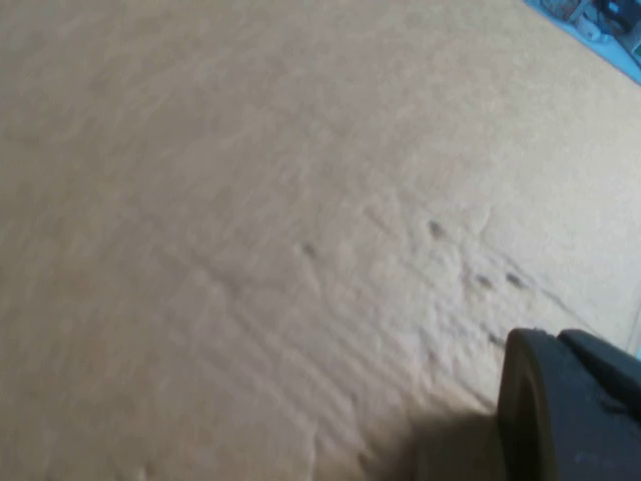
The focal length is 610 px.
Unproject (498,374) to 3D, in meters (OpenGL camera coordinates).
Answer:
(0.037, -0.027, -0.128)

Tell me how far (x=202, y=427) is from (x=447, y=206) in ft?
0.277

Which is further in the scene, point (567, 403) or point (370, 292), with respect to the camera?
point (370, 292)

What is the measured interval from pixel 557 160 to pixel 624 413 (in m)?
0.115

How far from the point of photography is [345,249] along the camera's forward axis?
138 mm

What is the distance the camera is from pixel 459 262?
0.476 ft

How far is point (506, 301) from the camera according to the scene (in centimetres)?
14.1

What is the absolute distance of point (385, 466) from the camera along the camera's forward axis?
108 mm

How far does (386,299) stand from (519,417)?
0.038 m

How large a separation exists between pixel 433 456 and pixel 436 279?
0.042 metres

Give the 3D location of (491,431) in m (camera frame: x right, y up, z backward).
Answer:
(0.032, -0.035, -0.118)

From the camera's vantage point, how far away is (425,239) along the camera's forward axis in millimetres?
146

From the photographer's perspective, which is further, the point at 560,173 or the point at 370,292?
the point at 560,173

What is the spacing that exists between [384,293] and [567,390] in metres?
0.049

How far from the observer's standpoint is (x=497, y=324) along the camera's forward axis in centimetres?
13.6

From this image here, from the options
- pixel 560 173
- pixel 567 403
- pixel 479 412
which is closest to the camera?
pixel 567 403

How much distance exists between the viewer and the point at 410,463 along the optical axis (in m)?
0.110

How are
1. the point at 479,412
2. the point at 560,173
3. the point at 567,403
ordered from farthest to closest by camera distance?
the point at 560,173 > the point at 479,412 > the point at 567,403

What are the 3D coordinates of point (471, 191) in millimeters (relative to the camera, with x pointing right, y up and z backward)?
(40, 15, -163)

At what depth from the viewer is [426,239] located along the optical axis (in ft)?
0.481

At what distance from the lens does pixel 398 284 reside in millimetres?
136
